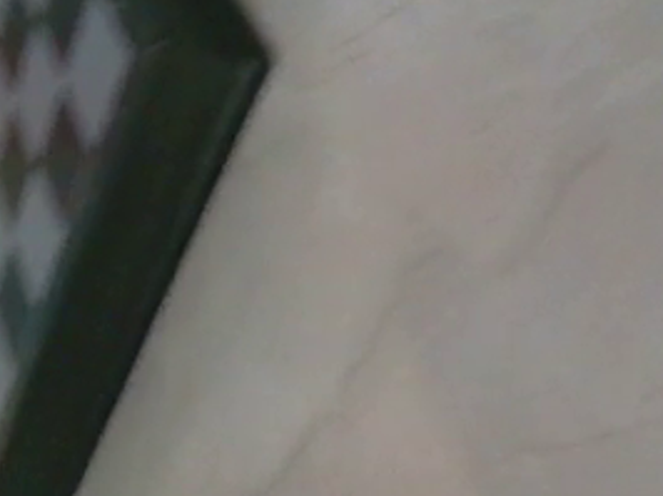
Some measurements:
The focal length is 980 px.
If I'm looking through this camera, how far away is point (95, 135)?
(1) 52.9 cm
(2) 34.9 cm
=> (2) 34.9 cm
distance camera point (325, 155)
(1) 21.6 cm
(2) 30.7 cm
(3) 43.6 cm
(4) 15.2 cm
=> (2) 30.7 cm
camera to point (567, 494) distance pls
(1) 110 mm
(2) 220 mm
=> (2) 220 mm
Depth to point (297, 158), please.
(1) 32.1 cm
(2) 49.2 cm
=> (1) 32.1 cm
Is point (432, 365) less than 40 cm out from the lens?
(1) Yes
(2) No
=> (1) Yes
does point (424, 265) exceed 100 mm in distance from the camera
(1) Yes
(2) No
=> (1) Yes
